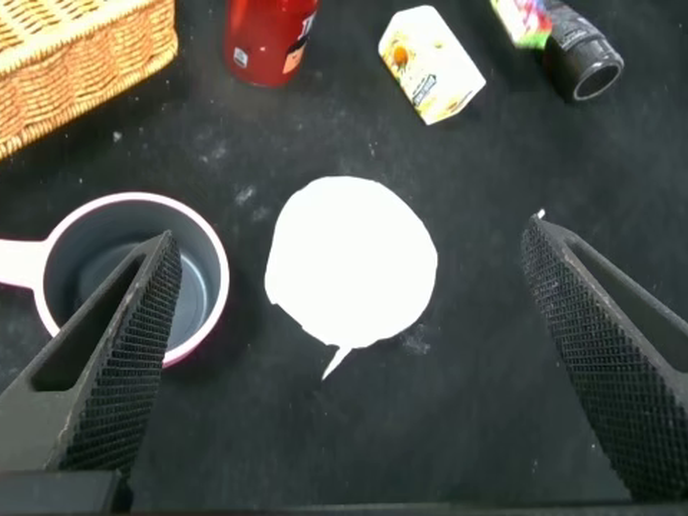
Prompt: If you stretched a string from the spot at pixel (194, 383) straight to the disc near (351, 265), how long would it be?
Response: 0.112 m

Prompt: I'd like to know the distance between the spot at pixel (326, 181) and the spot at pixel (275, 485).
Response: 0.178 m

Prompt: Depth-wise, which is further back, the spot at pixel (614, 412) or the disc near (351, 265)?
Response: the disc near (351, 265)

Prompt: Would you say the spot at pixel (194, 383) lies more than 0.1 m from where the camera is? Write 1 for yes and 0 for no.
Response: 1

